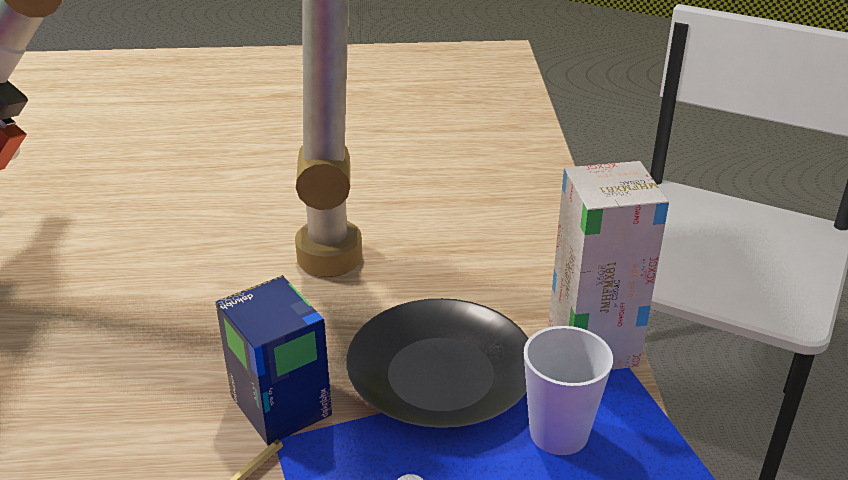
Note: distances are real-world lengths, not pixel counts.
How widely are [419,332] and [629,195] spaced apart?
0.853ft

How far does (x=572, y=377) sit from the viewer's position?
82.6 cm

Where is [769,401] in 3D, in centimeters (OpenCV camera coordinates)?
(78.4, 36.7, 210.4)

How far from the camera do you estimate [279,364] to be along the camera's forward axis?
778 mm

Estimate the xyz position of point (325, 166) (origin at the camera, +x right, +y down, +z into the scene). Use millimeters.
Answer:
(-100, -75, 942)

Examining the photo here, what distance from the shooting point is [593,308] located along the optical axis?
84.7cm

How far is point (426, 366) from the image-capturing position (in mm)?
895

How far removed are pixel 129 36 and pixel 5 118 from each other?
10.229 ft

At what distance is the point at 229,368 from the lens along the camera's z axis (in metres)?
0.839

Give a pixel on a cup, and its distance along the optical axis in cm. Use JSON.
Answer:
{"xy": [561, 402], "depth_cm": 76.1}

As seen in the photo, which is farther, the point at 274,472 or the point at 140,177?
the point at 140,177

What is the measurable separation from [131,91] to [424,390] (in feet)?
2.559

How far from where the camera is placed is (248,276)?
1.021 metres

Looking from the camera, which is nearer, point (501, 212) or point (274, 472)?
point (274, 472)

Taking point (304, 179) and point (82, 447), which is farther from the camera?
point (304, 179)

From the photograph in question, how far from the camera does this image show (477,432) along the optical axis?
83.1 cm

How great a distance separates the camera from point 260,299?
0.804 meters

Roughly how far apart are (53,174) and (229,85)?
12.60 inches
